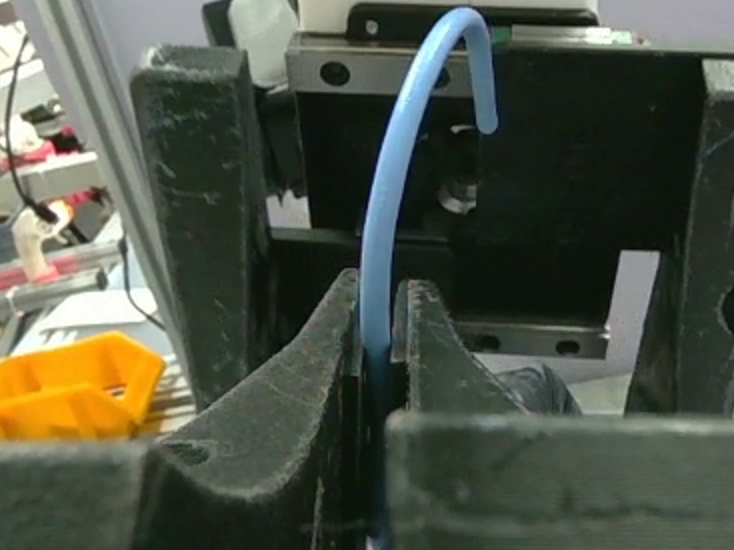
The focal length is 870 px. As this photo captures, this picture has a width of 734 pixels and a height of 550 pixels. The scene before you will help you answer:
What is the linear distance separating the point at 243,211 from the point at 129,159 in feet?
2.031

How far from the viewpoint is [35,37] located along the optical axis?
712 millimetres

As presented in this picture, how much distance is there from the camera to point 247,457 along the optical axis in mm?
77

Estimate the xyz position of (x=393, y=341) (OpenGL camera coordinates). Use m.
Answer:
(0.004, -0.008, -0.115)

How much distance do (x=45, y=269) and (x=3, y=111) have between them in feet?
1.552

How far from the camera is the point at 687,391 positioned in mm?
162

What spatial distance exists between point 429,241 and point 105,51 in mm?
602

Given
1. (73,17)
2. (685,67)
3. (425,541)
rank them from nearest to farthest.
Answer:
(425,541), (685,67), (73,17)

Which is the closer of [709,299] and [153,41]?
[709,299]

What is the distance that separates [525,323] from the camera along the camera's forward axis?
0.205m

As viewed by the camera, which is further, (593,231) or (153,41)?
(153,41)

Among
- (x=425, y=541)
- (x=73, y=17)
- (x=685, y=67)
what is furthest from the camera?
(x=73, y=17)

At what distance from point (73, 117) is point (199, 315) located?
2.056 ft

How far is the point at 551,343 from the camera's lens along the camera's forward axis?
0.207m

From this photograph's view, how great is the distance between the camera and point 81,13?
2.281ft

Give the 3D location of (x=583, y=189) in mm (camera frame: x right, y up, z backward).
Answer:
(44, 18, -175)

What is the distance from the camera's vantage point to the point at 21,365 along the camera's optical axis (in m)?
0.992

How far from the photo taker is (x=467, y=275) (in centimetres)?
20.0

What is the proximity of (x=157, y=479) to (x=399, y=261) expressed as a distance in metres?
0.158

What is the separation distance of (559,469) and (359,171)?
0.523ft

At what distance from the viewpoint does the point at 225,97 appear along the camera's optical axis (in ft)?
0.506

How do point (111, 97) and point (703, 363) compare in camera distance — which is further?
point (111, 97)

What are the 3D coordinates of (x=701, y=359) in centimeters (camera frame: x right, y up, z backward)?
(6.3, -1.6, -16.1)
